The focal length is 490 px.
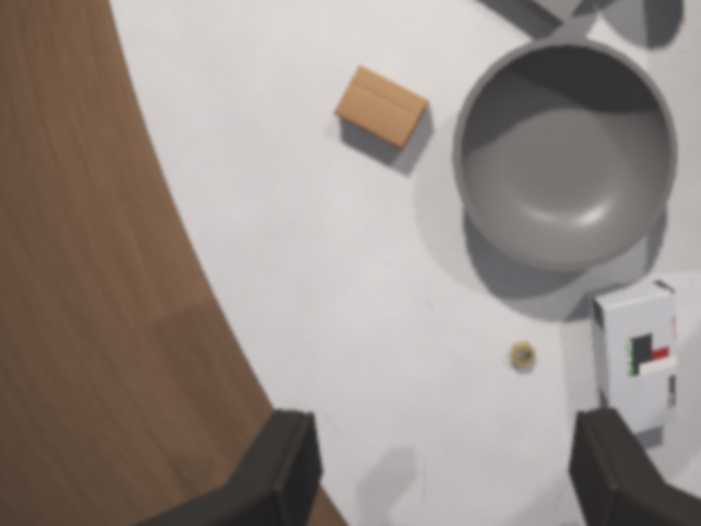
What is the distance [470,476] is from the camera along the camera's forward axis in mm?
219

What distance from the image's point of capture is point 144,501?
114.5 centimetres

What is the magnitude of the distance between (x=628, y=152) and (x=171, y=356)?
3.249 feet

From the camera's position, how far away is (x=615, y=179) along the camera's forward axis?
167mm

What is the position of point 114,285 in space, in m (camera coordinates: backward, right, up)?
(-0.969, -0.503, -0.050)

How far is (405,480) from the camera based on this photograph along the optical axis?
22.5 centimetres

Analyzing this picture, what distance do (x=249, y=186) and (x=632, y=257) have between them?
0.16 m

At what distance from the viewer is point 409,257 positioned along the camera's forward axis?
0.638ft

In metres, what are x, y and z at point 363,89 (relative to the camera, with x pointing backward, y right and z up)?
(-0.169, 0.003, 0.062)

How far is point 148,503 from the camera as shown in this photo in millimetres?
1144

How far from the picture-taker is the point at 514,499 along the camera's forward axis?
0.723 feet

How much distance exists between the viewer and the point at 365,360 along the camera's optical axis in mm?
210
